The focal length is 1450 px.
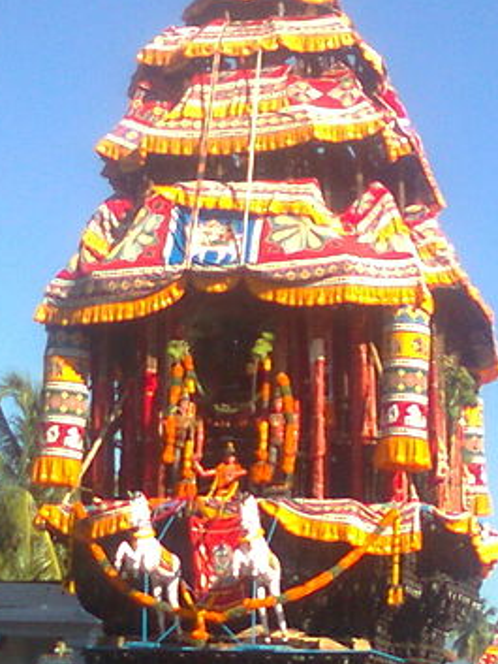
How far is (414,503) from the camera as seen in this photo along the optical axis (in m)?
22.1

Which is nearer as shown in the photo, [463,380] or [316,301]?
[316,301]

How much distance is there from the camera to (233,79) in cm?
2594

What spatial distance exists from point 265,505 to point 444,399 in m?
5.80

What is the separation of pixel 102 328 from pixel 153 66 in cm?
559

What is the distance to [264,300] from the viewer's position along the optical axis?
2304cm

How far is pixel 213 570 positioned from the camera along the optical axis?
21.7 metres

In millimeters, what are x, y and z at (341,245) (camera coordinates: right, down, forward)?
(1448, -1359, 22761)

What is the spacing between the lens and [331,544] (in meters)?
22.1

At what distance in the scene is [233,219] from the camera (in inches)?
947

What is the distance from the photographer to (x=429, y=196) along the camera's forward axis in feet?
92.2

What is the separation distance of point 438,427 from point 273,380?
3936mm

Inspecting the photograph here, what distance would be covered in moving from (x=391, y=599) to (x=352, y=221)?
6.41 m

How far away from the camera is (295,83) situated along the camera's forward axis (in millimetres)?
25367

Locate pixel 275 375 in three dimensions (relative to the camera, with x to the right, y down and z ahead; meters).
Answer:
(0.42, 0.70, 23.34)

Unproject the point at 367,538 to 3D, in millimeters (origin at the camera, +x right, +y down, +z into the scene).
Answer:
(1777, 3104, 21636)

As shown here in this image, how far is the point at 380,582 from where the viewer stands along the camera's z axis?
22345 millimetres

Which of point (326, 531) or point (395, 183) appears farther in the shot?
point (395, 183)

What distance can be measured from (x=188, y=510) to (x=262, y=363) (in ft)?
8.93

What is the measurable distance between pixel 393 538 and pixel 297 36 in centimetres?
949
